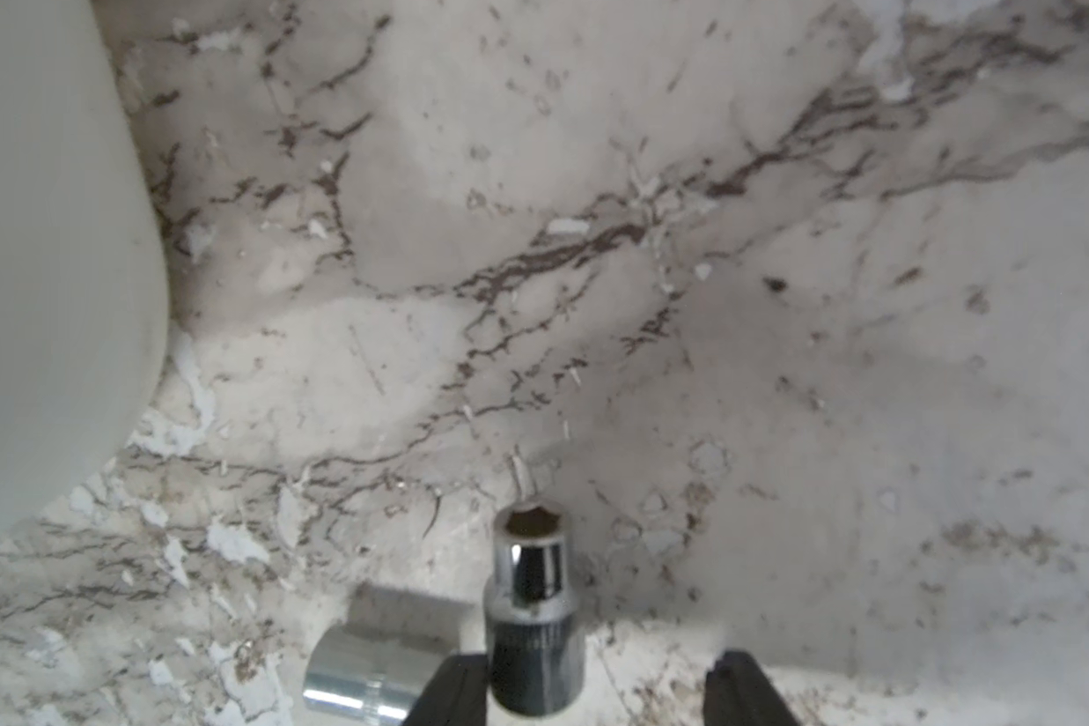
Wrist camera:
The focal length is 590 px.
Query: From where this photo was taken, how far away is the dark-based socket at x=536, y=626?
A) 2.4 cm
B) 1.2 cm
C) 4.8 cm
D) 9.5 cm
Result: D
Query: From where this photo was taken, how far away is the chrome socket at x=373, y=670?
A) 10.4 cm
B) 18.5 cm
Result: A
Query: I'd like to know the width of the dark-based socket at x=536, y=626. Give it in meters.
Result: 0.016 m
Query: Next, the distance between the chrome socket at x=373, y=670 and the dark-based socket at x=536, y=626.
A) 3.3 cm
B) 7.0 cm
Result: A
